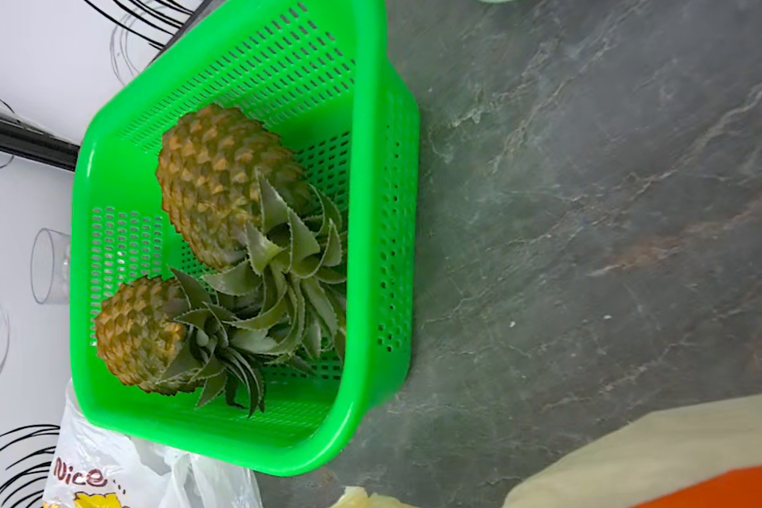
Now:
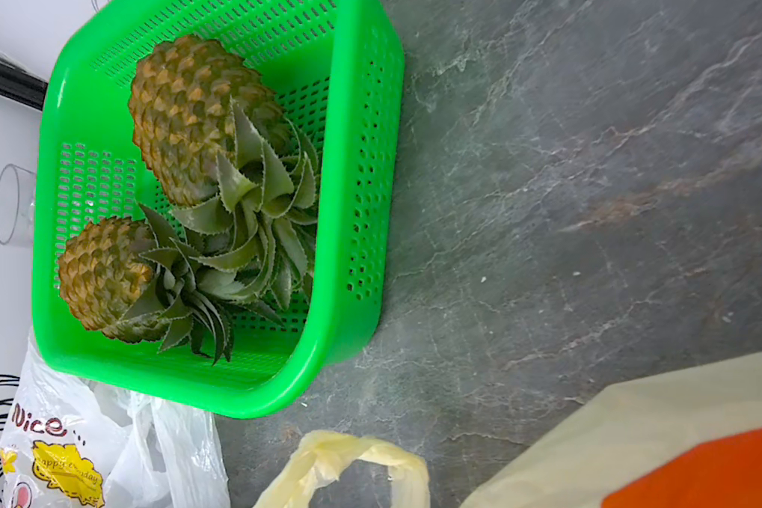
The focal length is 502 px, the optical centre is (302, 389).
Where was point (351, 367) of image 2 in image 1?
[384, 413]
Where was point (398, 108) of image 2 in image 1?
[416, 161]
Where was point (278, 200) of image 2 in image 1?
[306, 261]
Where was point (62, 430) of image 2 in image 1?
[102, 480]
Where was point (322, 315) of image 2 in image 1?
[357, 371]
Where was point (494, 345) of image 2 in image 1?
[528, 389]
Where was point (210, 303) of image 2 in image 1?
[243, 358]
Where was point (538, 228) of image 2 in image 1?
[564, 273]
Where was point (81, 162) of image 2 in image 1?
[112, 224]
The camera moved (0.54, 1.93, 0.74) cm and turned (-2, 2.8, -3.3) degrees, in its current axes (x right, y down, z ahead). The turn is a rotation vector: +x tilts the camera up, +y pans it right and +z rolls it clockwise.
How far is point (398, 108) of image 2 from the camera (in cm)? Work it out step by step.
In image 1: (416, 161)
Lens distortion: small, but non-square pixels can throw off triangulation
Estimated depth ≈ 30.1 cm
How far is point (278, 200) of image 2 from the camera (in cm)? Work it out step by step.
In image 1: (306, 261)
Lens distortion: small, but non-square pixels can throw off triangulation
Estimated depth ≈ 29.2 cm
